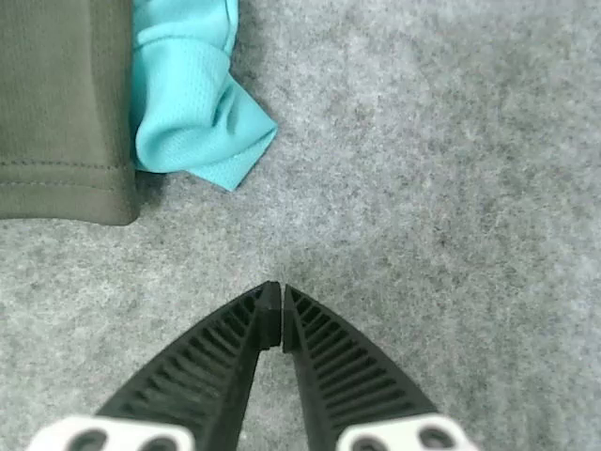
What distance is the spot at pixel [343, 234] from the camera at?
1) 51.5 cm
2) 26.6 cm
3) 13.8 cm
3
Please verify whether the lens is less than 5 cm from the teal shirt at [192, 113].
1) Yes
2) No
2
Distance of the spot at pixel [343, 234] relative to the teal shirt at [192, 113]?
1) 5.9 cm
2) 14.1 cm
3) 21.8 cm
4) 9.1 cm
1
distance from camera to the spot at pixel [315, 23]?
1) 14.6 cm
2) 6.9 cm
1
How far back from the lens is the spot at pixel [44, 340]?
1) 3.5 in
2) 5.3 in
2
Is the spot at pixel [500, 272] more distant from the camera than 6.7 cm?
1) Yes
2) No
1
